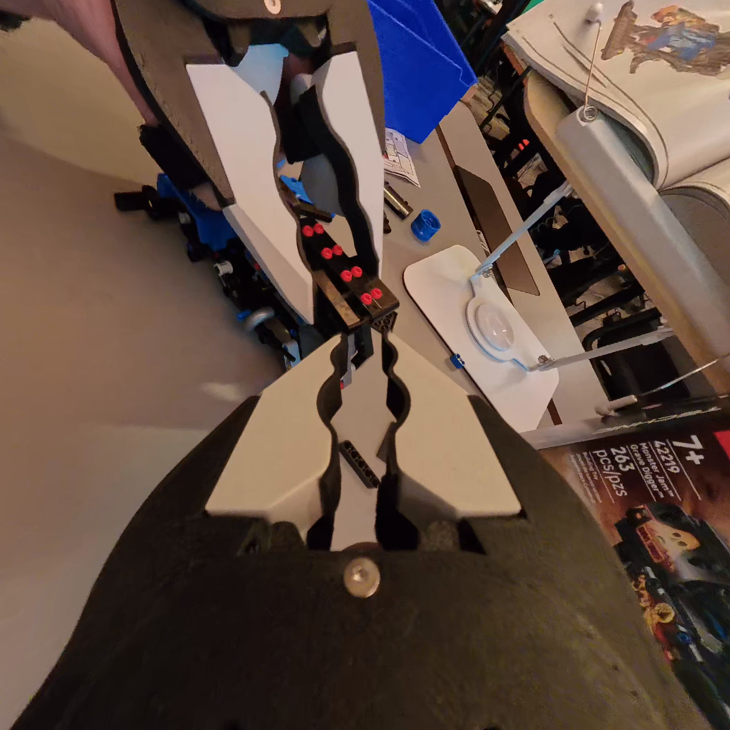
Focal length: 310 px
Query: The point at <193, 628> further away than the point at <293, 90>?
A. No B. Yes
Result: A. No
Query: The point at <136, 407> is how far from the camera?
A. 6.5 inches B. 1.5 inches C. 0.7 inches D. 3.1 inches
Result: A. 6.5 inches
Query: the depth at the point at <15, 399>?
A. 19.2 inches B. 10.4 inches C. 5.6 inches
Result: C. 5.6 inches
